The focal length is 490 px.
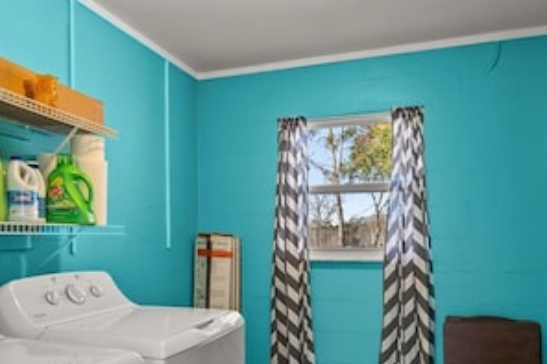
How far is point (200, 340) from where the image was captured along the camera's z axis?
1.52 m

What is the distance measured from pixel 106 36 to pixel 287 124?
1353mm

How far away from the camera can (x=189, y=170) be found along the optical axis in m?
3.57

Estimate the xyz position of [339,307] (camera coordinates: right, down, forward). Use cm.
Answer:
(44, 88, 332)

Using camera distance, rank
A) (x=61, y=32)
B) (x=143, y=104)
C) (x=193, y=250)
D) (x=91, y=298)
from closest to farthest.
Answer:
1. (x=91, y=298)
2. (x=61, y=32)
3. (x=143, y=104)
4. (x=193, y=250)

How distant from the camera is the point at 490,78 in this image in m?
3.23

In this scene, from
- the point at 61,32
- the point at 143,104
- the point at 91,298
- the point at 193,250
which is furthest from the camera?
the point at 193,250

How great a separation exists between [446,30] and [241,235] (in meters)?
1.88

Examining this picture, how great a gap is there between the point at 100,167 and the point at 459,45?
2420 mm

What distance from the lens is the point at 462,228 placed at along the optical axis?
10.4ft

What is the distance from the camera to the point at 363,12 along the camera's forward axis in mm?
2869

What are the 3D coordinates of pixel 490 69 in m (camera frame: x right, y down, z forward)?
(1.34, -0.68, 3.23)

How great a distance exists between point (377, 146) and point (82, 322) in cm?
240

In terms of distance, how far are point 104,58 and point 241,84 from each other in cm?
127

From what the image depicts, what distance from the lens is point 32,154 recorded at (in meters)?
2.02

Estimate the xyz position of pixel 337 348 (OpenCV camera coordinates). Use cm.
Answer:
(43, 116, 328)

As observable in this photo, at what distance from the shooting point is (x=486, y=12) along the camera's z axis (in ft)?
9.60

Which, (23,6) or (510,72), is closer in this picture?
(23,6)

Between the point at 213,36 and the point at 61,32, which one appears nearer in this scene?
the point at 61,32

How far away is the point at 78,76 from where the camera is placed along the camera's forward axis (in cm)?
239

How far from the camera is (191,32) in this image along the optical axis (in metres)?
3.04

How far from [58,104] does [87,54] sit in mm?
684
